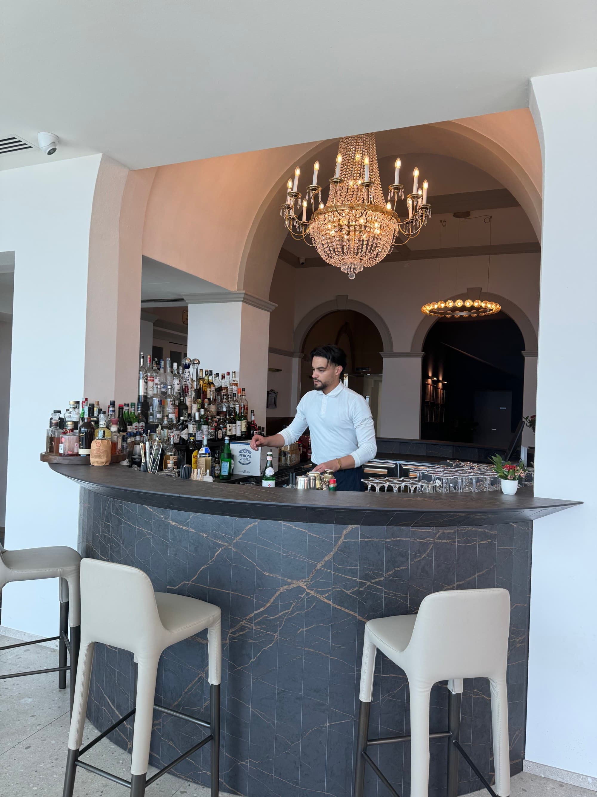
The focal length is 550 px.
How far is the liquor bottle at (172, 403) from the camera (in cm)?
405.9
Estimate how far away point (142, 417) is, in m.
3.84
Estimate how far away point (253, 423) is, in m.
5.07
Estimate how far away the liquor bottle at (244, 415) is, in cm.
489.5
